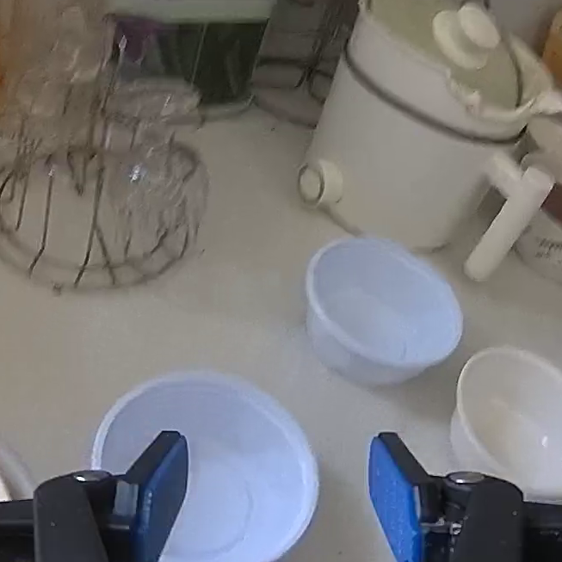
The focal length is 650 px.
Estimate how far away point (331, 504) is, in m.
0.380
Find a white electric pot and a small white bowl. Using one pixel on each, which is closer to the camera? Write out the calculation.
White electric pot: at (435, 92), depth ≈ 45.1 cm
Small white bowl: at (383, 318), depth ≈ 50.1 cm
Compare the depths: 45.1 < 50.1
Closer to the camera: white electric pot
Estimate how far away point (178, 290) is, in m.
0.461
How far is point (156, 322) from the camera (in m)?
0.437
